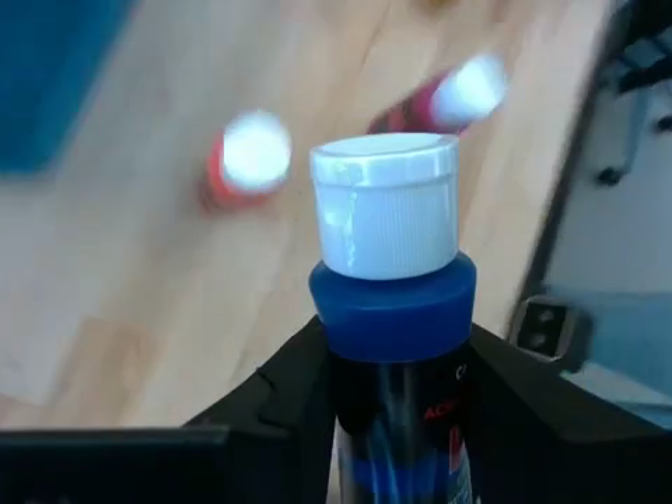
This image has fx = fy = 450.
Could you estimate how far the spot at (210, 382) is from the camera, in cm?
That's 26.8 centimeters.
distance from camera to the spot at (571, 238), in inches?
Roughly 52.3 inches.
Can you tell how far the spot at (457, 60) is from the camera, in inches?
The depth is 13.0 inches.
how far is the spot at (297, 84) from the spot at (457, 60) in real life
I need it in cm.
About 12.6 centimeters, straight-line.
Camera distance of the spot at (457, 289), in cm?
Roughly 8.5 centimeters.
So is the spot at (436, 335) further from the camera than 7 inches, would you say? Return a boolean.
false
